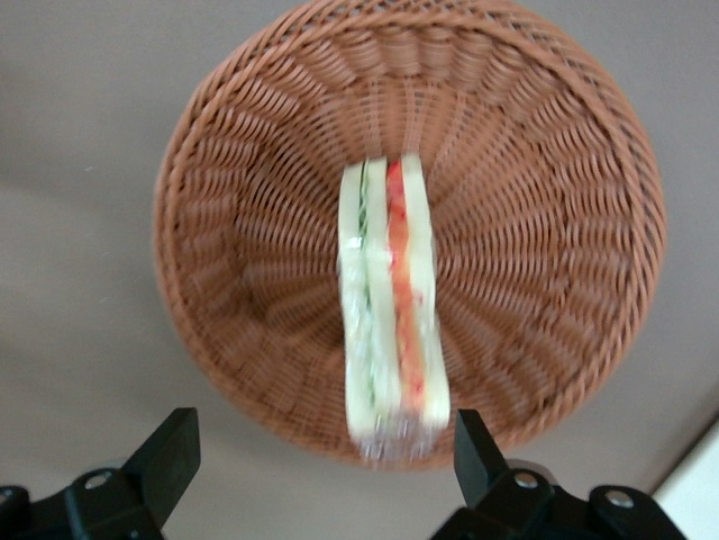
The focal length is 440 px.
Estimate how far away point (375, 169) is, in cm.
24.6
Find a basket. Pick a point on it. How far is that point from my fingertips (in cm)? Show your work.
Where the fingertips would meet: pixel (330, 415), depth ≈ 16.3 cm
Basket: pixel (226, 225), depth ≈ 29.0 cm
Ahead = object depth − fingertip depth = 29.0 − 16.3 = 12.7 cm
Right of the fingertips ≈ -7.9 cm
Down from the fingertips ≈ -8.6 cm
Distance = √(ahead² + right² + down²) = √(12.7² + (-7.9)² + (-8.6)²) = 17.3 cm
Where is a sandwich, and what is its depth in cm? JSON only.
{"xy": [392, 305], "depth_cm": 21.8}
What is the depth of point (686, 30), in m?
0.24
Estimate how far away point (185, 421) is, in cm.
13.8
